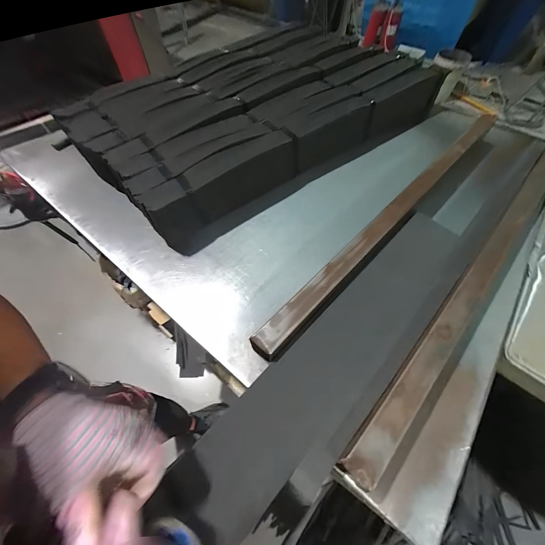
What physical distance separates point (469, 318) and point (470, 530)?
0.957m

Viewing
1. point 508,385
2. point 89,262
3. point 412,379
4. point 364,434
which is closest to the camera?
point 364,434

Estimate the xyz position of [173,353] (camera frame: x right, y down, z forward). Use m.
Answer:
(-0.485, 0.396, 1.227)

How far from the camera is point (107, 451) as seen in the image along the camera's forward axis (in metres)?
0.223

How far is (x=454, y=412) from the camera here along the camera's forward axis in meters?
0.394

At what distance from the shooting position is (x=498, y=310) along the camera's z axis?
0.482 metres

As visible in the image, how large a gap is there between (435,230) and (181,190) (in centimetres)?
52.3

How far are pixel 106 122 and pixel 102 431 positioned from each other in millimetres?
672

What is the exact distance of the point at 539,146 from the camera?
0.698 metres

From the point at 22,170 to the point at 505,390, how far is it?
1895mm

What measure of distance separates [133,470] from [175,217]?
41.3cm

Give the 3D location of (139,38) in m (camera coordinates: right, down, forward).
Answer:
(-0.796, -1.403, 1.495)

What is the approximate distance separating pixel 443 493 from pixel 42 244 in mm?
1903

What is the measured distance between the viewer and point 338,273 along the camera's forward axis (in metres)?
0.436

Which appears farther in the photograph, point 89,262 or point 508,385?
point 89,262

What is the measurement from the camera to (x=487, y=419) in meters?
1.121

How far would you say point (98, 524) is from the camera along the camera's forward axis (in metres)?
0.203

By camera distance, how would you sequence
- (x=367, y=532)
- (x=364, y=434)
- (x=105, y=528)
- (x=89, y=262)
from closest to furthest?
(x=105, y=528), (x=364, y=434), (x=367, y=532), (x=89, y=262)

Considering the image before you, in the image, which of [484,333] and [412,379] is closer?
[412,379]

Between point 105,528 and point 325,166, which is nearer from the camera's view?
point 105,528

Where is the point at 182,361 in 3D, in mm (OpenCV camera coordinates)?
(-318, 315, 887)

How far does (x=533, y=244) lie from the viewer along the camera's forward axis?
561 millimetres

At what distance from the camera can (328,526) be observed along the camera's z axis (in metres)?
0.819
